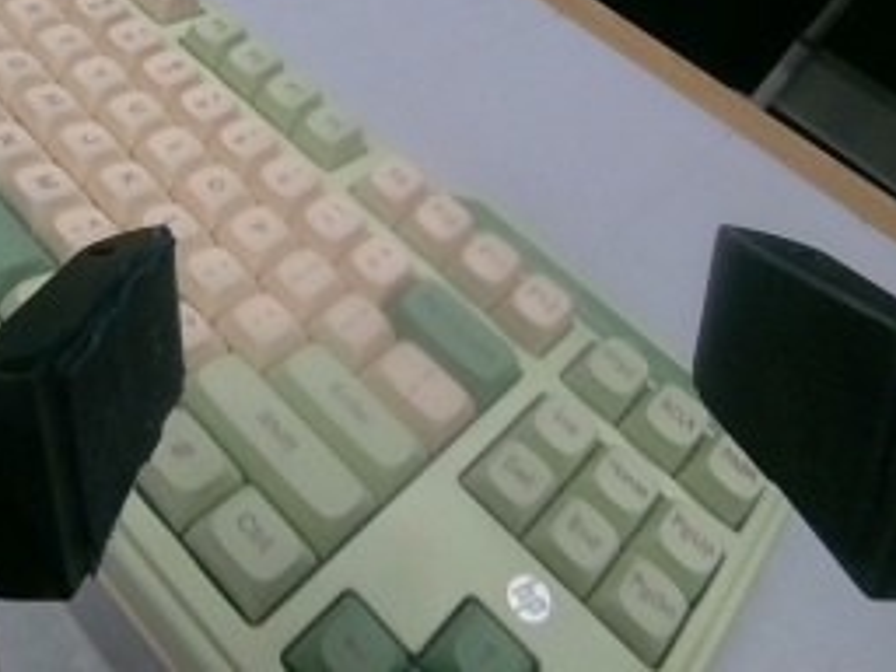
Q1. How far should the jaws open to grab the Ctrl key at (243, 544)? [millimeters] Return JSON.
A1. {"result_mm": 21}

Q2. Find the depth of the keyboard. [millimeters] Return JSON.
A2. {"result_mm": 178}

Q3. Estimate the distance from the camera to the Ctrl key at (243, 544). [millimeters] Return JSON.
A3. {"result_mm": 151}

